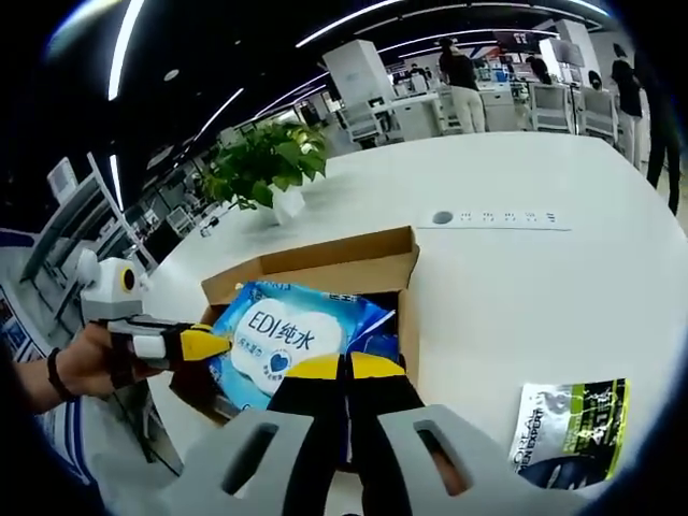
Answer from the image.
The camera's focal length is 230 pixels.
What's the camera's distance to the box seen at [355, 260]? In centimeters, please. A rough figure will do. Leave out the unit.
36
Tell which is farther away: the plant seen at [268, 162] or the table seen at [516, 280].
plant
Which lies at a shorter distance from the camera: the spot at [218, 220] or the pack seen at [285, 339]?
pack seen at [285, 339]
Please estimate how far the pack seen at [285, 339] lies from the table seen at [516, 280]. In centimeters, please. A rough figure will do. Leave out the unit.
28
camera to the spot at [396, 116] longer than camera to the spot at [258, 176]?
yep
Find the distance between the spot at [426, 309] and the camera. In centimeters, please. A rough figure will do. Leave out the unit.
27
